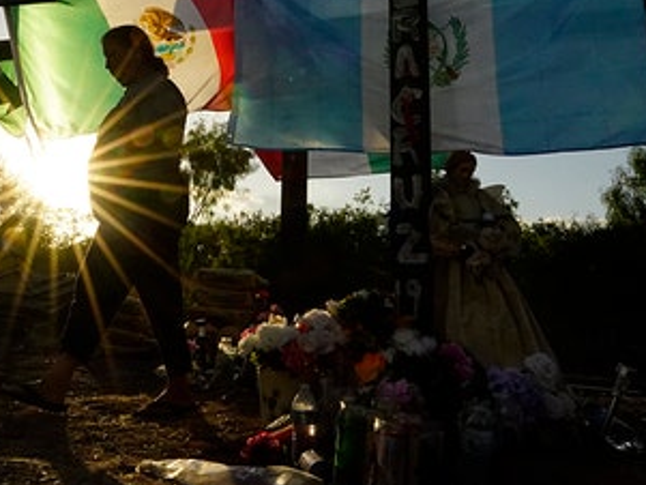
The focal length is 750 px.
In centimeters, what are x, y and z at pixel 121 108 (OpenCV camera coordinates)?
(-113, -75, 410)

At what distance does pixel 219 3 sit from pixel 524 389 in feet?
12.6

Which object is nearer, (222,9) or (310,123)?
(310,123)

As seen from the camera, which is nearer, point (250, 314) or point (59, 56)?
point (59, 56)

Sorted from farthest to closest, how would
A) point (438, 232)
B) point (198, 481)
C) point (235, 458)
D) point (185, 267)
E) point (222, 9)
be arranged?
1. point (185, 267)
2. point (222, 9)
3. point (438, 232)
4. point (235, 458)
5. point (198, 481)

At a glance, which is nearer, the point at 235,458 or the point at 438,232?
the point at 235,458

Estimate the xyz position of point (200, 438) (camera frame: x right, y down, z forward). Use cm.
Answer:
(-63, 101, 384)

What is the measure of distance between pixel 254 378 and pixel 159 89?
2.27 metres

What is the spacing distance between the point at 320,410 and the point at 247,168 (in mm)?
27635

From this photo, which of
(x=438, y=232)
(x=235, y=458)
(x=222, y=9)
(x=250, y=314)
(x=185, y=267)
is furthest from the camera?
(x=185, y=267)

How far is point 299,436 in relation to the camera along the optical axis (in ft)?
11.2

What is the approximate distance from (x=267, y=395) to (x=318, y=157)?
2.54 metres

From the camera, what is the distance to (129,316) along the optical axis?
845 cm

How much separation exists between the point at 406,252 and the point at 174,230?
4.17ft

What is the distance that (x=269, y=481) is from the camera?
296 cm

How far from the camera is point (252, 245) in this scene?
60.7ft

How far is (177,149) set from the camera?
4124mm

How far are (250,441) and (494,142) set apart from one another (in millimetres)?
2313

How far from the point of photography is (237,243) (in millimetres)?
19967

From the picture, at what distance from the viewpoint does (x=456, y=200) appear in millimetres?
4831

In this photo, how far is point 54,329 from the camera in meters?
9.82

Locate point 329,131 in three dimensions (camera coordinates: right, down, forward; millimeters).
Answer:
(35, -712, 4849)

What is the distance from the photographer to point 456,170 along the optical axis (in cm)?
491
